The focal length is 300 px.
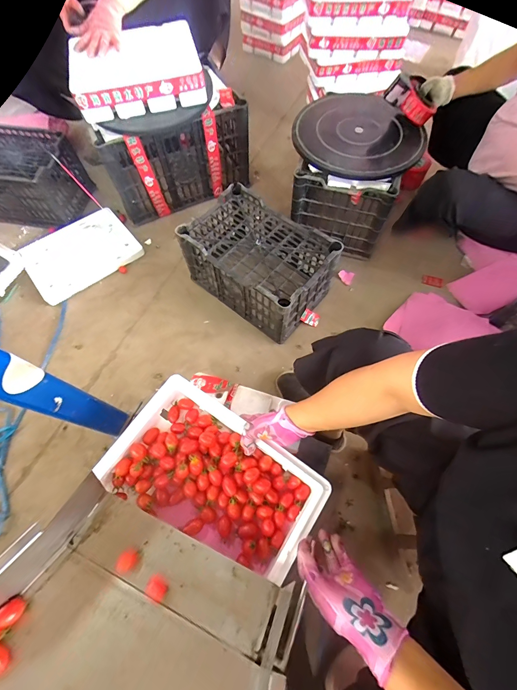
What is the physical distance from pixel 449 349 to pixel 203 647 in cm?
46.4

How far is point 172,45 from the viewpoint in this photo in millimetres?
825

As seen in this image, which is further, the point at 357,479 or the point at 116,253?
the point at 116,253

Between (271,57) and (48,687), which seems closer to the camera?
(48,687)

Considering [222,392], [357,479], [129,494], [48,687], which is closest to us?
[48,687]

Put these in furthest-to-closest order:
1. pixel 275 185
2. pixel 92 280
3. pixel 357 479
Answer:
pixel 275 185
pixel 92 280
pixel 357 479

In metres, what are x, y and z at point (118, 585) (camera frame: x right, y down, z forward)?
(-0.189, 0.323, 0.411)

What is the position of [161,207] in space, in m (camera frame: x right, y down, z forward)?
(-0.344, -0.487, 1.076)

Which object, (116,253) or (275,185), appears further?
(275,185)

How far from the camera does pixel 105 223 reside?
1.077 m

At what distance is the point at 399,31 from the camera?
96.8 centimetres

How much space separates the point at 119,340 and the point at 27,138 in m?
0.751

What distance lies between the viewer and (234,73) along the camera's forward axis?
129.4 cm

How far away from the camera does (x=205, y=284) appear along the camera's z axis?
3.260 ft

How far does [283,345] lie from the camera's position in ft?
3.042

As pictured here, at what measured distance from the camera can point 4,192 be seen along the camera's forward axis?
98.4 centimetres

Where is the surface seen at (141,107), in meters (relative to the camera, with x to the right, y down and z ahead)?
(-0.321, -0.648, 0.830)

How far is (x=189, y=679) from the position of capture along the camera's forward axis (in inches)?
14.38

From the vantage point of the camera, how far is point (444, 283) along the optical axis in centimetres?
103.2

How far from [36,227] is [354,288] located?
1166 millimetres

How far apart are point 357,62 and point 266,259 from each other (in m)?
0.840

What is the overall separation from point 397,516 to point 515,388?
2.213 ft

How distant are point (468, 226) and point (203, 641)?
103.4 centimetres
